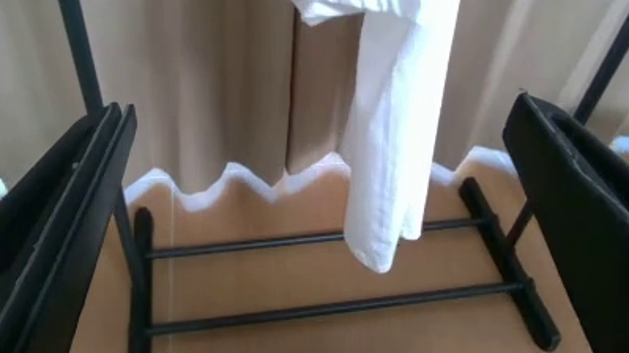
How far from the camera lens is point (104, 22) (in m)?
0.85

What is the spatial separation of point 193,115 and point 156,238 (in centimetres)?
29.2

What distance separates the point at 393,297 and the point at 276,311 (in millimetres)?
233

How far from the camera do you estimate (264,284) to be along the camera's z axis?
3.447 feet

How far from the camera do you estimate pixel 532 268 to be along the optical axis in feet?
3.71

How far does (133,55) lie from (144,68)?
1.39 inches

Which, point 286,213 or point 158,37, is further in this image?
point 286,213

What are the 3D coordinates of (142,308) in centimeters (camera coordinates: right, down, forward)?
(-32.3, 24.5, 96.1)

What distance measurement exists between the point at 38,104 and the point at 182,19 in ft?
1.20

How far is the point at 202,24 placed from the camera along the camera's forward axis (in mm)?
885

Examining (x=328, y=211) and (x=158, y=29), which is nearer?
(x=158, y=29)

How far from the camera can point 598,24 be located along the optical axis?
105.4cm

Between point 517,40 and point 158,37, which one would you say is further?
point 517,40

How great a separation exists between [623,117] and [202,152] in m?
1.03

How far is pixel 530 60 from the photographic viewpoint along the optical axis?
115.1cm

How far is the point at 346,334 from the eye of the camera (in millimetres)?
992

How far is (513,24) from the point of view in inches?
41.15

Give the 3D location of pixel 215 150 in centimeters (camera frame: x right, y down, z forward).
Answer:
(-21.7, -5.8, 110.7)

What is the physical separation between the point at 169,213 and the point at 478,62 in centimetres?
75.1

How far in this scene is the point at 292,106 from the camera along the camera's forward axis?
3.442 ft

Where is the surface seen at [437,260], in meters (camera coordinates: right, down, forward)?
(0.259, 0.177, 1.128)
